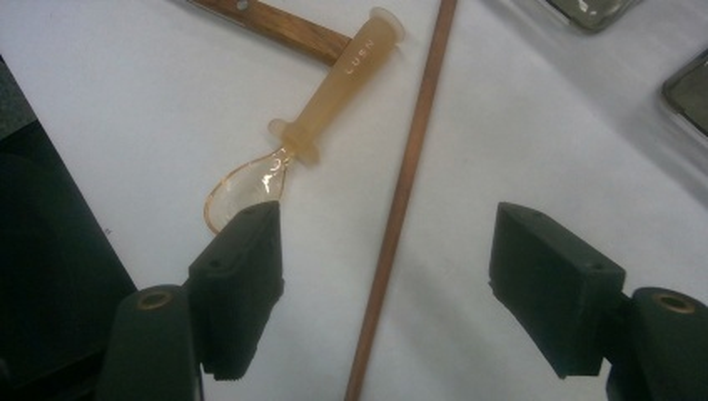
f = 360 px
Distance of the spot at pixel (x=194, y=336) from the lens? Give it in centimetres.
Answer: I'd estimate 6 centimetres.
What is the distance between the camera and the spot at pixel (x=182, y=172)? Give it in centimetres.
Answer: I'd say 18 centimetres.
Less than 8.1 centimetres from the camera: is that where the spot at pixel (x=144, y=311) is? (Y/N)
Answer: Y
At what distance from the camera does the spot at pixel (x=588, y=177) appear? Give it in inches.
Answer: Looks like 6 inches.
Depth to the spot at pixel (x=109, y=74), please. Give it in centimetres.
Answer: The spot at pixel (x=109, y=74) sits about 20 centimetres away.
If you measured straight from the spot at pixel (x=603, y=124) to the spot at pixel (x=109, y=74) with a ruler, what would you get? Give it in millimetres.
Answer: They're about 252 millimetres apart.
